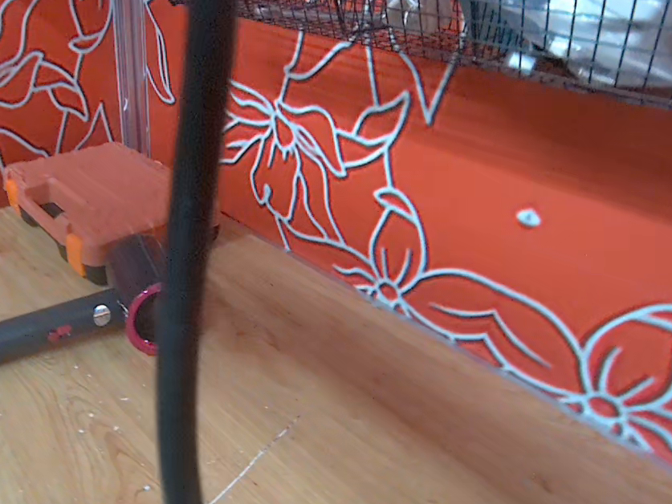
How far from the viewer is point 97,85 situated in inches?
32.32

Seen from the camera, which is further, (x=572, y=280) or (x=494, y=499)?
(x=572, y=280)

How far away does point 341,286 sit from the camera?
25.78 inches

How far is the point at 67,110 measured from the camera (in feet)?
2.599

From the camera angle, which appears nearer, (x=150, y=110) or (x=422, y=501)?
(x=422, y=501)

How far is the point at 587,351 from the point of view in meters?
0.538

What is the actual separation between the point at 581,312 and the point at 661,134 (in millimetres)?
149

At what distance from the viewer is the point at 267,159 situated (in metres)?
0.732

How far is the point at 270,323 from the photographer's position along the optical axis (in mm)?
571

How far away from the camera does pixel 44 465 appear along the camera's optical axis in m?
0.369

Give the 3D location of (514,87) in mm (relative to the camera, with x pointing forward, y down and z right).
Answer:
(521, -129, 145)

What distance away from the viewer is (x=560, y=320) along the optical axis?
0.546 metres

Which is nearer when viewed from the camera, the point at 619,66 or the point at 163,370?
the point at 163,370

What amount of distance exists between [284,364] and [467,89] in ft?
0.960

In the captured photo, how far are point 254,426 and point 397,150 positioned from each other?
12.41 inches

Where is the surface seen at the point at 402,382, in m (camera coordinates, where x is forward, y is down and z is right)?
(0.524, 0.117, 0.058)

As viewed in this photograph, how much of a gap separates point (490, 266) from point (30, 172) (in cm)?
58.1

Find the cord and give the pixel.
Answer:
(191, 254)
